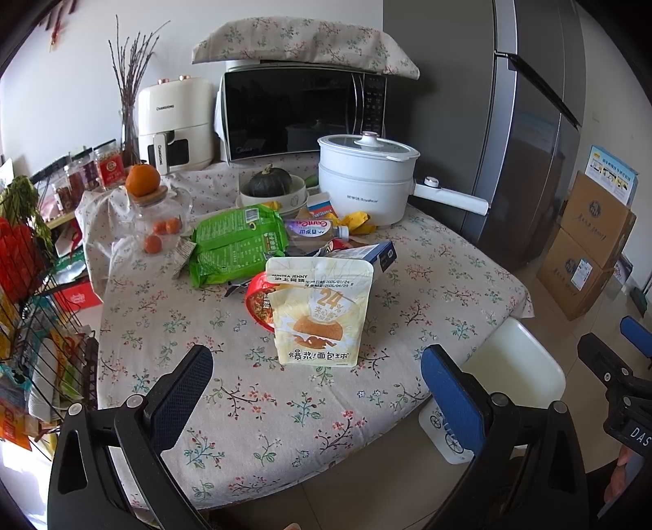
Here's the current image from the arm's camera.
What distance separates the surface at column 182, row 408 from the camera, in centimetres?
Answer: Approx. 7.4 centimetres
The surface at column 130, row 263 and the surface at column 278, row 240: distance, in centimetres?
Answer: Approx. 34.5 centimetres
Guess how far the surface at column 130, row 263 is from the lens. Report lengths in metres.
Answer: Approx. 0.428 metres
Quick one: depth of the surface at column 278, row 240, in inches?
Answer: Approx. 15.6 inches
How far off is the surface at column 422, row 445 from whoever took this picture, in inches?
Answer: Approx. 17.7 inches
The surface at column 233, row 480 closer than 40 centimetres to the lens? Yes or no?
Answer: Yes
